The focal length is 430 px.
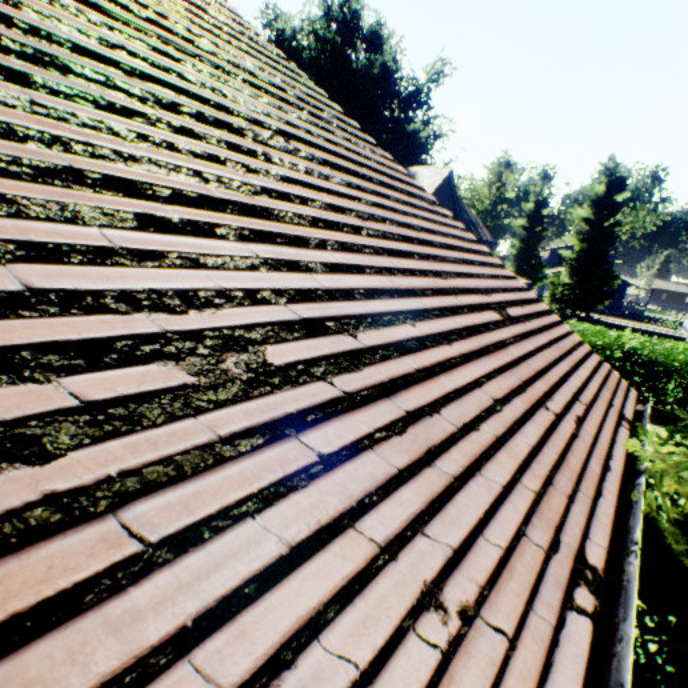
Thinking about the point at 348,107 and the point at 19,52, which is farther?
the point at 348,107

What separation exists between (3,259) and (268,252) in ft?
3.67

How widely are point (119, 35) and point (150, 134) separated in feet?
3.00

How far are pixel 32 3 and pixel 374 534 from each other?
2.90 meters

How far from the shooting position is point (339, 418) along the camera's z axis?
5.79 feet

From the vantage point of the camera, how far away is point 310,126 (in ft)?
12.8

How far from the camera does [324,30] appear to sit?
44458 mm

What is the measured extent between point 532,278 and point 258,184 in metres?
65.5

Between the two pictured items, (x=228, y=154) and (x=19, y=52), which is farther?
(x=228, y=154)

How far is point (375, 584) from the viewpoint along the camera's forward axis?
1.36m

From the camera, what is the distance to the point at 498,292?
4.66 m

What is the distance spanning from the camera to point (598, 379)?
5.32 m

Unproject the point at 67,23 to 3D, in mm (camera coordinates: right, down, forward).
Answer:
(-1383, -1599, 2324)

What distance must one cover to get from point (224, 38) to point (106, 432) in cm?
388

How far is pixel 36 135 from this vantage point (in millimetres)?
1685

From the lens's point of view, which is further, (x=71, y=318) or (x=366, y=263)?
(x=366, y=263)

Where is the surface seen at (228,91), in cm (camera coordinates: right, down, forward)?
(-80, -175, 316)

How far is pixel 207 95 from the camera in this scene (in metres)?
2.89

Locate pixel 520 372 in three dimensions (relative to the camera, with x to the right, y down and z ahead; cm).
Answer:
(151, 25, 357)

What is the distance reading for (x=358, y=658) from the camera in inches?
46.0

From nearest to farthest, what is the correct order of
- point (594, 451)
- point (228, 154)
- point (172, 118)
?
point (172, 118), point (228, 154), point (594, 451)

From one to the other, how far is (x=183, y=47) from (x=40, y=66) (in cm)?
143

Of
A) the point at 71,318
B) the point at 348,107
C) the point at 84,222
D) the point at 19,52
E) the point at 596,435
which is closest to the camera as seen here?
the point at 71,318
